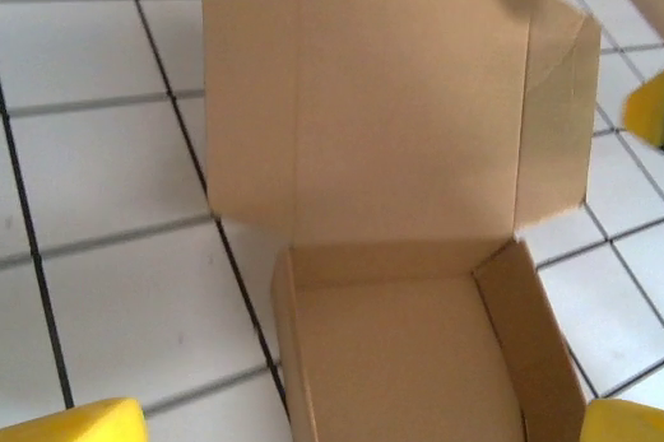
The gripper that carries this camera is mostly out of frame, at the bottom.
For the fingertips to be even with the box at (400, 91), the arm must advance 211 mm.
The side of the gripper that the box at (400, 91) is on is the right.
